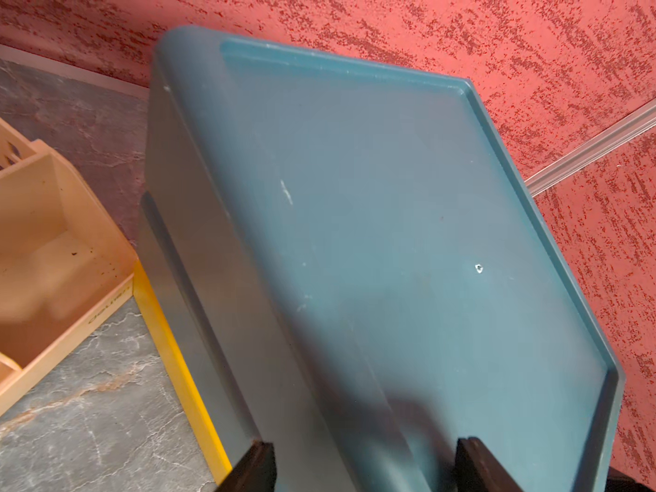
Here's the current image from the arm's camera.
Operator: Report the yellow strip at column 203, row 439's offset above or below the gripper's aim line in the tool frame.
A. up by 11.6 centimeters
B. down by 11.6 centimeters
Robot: B. down by 11.6 centimeters
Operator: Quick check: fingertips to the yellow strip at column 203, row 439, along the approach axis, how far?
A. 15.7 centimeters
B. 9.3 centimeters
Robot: B. 9.3 centimeters
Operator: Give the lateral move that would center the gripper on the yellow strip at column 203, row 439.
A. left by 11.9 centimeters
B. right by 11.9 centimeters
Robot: A. left by 11.9 centimeters
